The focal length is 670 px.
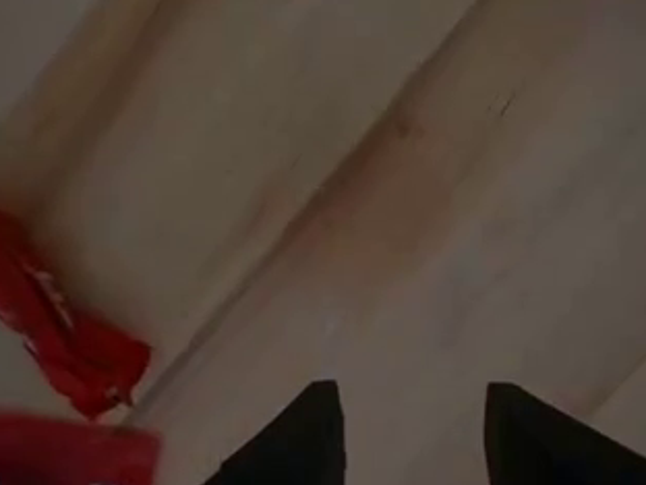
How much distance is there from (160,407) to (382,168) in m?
0.116

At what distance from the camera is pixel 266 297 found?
23.8 cm

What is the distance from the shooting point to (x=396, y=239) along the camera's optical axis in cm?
23.7

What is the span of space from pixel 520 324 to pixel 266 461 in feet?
0.618

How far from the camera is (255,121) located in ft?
0.751

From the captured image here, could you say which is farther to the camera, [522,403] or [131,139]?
[131,139]

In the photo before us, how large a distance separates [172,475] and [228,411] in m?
0.033

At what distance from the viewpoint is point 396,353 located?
244 millimetres

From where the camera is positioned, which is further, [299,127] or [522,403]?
[299,127]

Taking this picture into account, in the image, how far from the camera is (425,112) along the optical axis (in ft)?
0.760

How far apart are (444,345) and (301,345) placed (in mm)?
53

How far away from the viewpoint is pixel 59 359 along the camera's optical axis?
0.703ft

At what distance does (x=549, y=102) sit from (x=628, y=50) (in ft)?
0.106

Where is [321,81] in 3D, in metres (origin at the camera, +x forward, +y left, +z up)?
(0.228, 0.000, 0.053)

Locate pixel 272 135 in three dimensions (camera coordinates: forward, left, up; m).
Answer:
(0.230, 0.017, 0.035)

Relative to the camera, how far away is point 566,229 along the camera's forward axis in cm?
24.0

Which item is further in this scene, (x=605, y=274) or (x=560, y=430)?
(x=605, y=274)

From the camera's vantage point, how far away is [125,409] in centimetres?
23.9

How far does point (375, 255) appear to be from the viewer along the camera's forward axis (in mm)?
238

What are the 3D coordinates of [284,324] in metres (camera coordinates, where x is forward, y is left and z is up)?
(0.240, 0.013, -0.029)

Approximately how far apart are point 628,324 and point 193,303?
16.2 centimetres
